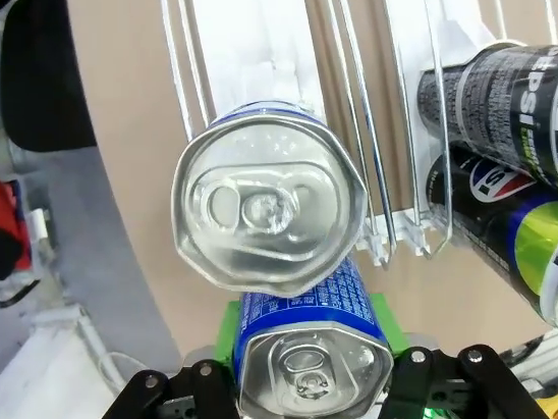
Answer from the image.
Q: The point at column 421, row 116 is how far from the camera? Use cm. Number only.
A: 21.6
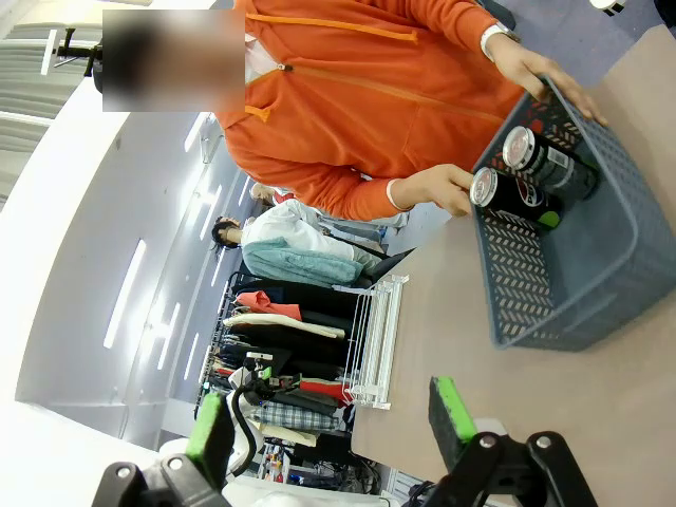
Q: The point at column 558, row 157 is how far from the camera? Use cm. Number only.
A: 40.8
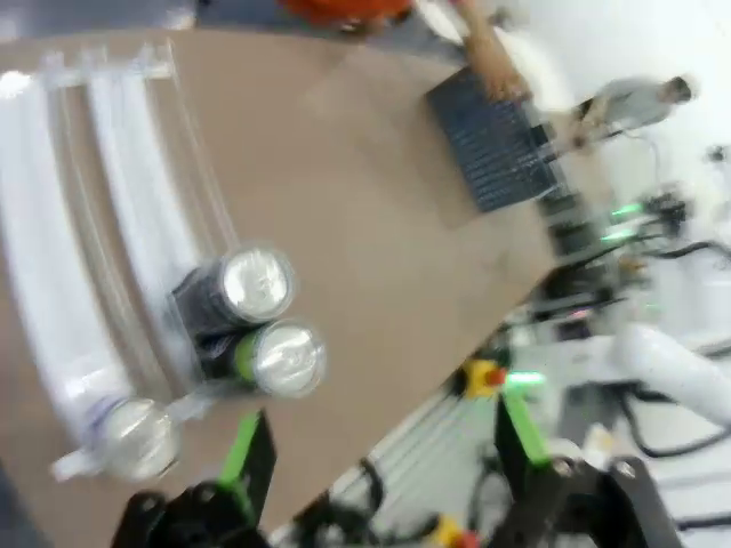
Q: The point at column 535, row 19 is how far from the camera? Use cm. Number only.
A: 367.4
